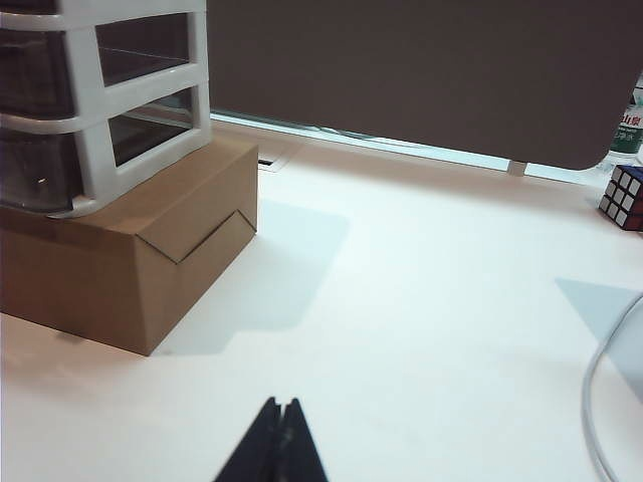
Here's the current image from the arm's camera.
<question>Quick one: lateral offset from the jaws to the drawer at (95, 151) (metres)?</question>
<answer>Left by 0.123m</answer>
<question>What's the forward offset of the drawer at (95, 151) from the fingertips along the tool axis (metres)?</question>
<answer>0.178m</answer>
